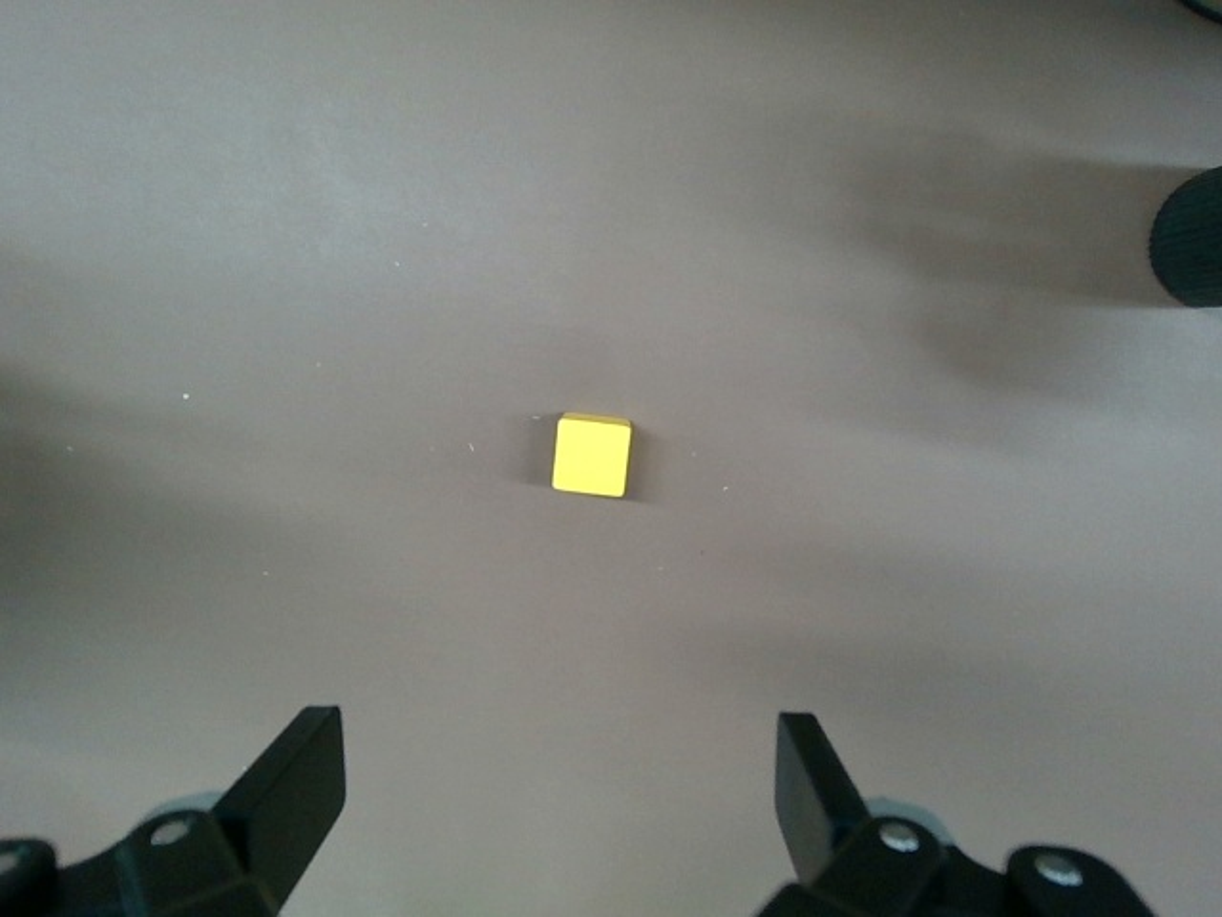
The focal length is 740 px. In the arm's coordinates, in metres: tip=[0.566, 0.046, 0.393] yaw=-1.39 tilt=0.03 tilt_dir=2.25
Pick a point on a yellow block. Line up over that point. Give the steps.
Yellow block: at (592, 444)
Going straight down, the gripper lands at: (610, 483)
Error right in the picture ≈ -0.011 m
Error up in the picture ≈ 0.026 m
Picture right, in the arm's axes = (cos(yaw), sin(yaw)) = (cos(-1.39), sin(-1.39)) = (0.180, -0.984)
Picture up, in the arm's axes = (-sin(yaw), cos(yaw)) = (0.984, 0.180)
Move = error right × picture right + error up × picture up = -0.011 × (0.180, -0.984) + 0.026 × (0.984, 0.180) = (0.024, 0.016) m
Goal = tip + move = (0.566, 0.046) + (0.024, 0.016) = (0.590, 0.062) m
Length of the move = √(0.024² + 0.016²) = 0.029 m
Lined up to begin with (within 0.02 m)? 0.029 ≥ 0.02, so no
